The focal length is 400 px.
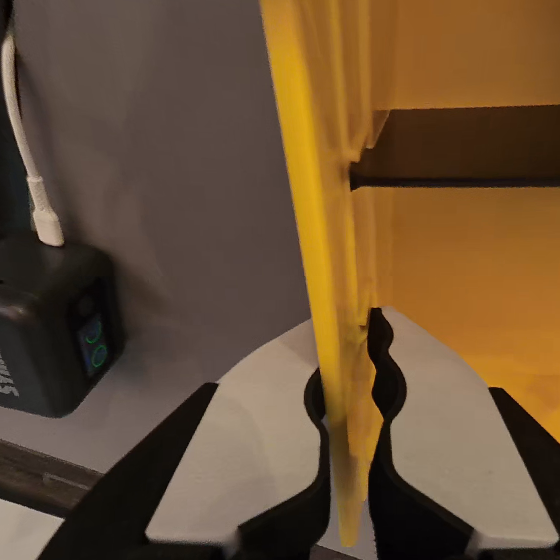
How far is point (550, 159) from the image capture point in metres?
0.10

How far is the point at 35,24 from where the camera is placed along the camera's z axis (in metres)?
0.19

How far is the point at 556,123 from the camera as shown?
12.1 centimetres

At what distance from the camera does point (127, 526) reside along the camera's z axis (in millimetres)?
65

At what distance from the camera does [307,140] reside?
0.08m

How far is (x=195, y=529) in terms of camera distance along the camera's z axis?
2.45 inches

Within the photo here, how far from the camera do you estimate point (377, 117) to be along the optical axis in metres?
0.13

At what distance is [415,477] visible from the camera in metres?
0.06
